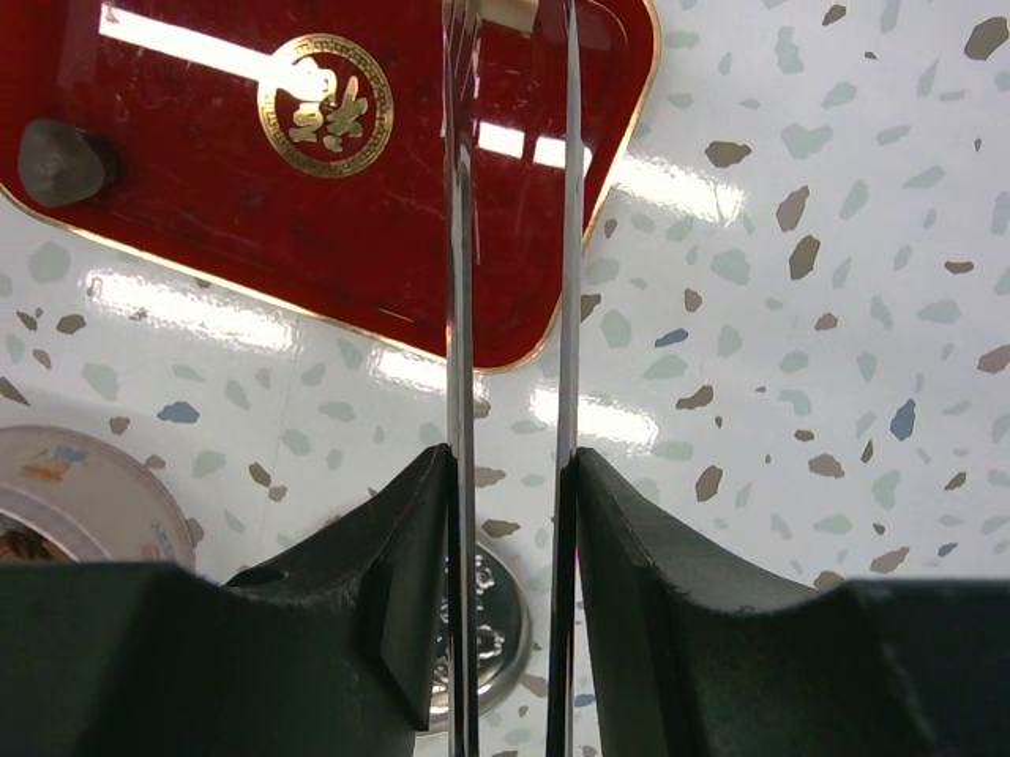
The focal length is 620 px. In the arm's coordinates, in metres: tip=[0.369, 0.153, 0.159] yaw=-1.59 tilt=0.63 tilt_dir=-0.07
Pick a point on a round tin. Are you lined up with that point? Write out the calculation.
Round tin: pixel (71, 488)
Where the gripper would land if it went straight down: (504, 357)
Error right in the image ≈ -0.187 m
Error up in the image ≈ -0.053 m
Image right, in the arm's axes = (cos(yaw), sin(yaw)) = (cos(-1.59), sin(-1.59)) = (-0.019, -1.000)
Image up, in the arm's axes = (-sin(yaw), cos(yaw)) = (1.000, -0.019)
Move = error right · image right + error up · image up = -0.187 · (-0.019, -1.000) + (-0.053) · (1.000, -0.019) = (-0.049, 0.188) m
Goal = tip + move = (0.369, 0.153) + (-0.049, 0.188) = (0.320, 0.341) m
Distance to move = √((-0.049)² + 0.188²) = 0.194 m
Lined up (within 0.02 m)? 0.194 ≥ 0.02, so no
